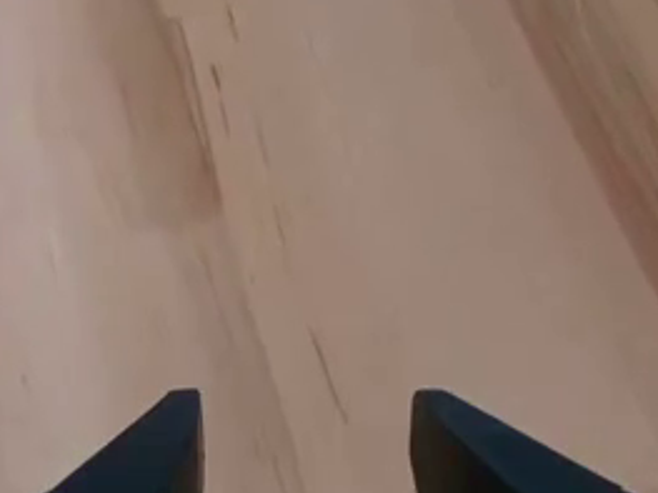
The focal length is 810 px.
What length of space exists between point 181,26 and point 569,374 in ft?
0.514

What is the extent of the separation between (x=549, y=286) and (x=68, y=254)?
134 millimetres

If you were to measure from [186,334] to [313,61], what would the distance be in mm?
98

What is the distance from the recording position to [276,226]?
23.3 cm

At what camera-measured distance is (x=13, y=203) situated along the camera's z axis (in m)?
0.226

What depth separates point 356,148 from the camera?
0.813 ft

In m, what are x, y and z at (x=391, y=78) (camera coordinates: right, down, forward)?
(0.019, -0.052, 0.261)

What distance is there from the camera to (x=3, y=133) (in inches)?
9.29

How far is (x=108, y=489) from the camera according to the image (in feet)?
0.240

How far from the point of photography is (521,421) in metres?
0.218

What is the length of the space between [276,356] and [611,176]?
116 mm

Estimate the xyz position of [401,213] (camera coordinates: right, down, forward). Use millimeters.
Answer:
(20, -9, 240)

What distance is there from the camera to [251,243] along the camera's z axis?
230mm

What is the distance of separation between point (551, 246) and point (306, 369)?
0.264ft

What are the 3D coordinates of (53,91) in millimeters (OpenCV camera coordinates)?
(-84, -47, 244)

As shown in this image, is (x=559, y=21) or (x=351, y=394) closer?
(x=351, y=394)

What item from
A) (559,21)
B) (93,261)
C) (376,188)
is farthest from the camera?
(559,21)

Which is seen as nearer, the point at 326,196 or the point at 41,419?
the point at 41,419

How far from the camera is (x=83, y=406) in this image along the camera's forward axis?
0.204 m

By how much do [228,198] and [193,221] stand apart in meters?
0.012

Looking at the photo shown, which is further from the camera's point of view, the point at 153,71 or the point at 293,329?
the point at 153,71

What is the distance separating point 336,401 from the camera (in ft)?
0.700

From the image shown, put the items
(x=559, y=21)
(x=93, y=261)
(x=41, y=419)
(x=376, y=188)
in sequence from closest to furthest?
(x=41, y=419) → (x=93, y=261) → (x=376, y=188) → (x=559, y=21)
